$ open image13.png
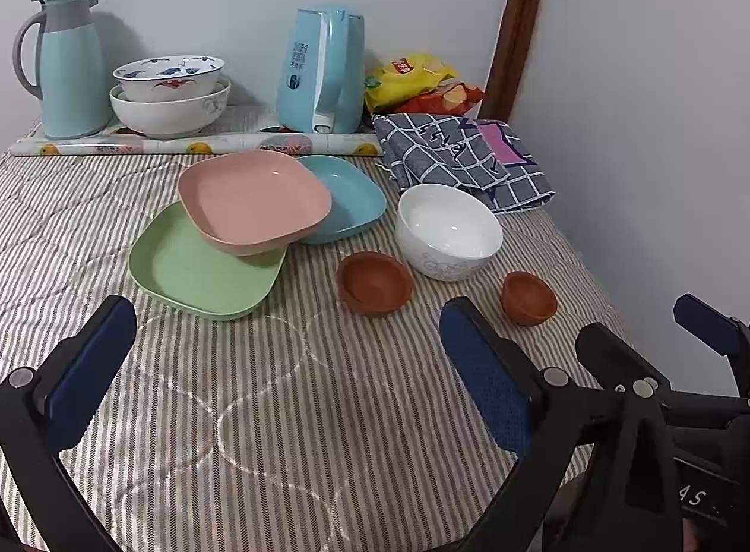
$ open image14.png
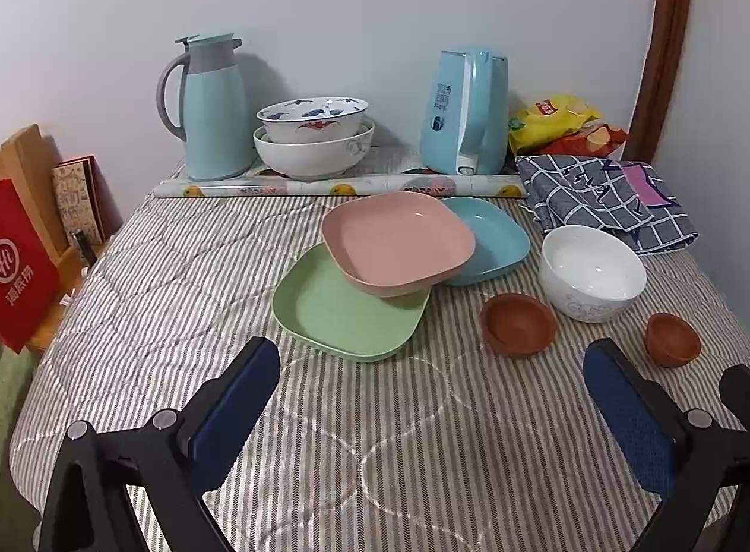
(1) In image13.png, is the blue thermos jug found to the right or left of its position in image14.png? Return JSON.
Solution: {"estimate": "left"}
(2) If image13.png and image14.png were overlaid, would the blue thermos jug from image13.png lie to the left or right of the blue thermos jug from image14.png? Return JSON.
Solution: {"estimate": "left"}
